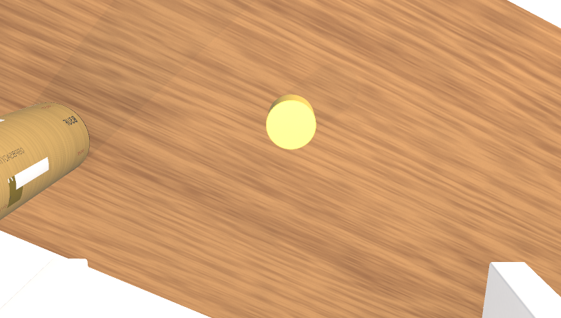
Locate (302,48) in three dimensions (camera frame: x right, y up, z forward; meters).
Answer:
(0.015, 0.077, 0.339)

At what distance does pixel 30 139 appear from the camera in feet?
0.933

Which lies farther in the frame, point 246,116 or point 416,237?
point 416,237

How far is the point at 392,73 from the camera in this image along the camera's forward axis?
1.122 feet

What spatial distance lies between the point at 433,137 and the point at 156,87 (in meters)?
0.203

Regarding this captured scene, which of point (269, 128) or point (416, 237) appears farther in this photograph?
point (416, 237)

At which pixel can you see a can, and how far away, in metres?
(33, 153), 0.281 metres

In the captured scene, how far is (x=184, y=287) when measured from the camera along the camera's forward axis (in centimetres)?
39.2

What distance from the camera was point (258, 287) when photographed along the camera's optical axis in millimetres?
390

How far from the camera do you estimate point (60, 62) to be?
34.5 cm

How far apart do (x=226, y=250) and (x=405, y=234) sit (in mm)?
140

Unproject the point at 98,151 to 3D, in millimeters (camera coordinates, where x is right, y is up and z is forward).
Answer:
(-135, 5, 362)

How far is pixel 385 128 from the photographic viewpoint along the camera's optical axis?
0.353 meters

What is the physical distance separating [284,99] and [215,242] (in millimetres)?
129

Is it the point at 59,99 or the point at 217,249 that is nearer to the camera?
the point at 59,99

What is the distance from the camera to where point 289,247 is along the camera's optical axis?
0.380 meters

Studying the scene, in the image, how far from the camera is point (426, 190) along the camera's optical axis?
0.365 metres

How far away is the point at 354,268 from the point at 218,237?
0.110m

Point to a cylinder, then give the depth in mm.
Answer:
(291,122), 325 mm
